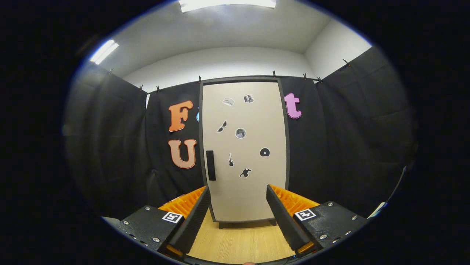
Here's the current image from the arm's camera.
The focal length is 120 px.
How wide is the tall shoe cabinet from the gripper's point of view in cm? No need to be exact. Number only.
37
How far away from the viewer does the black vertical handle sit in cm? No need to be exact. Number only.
48
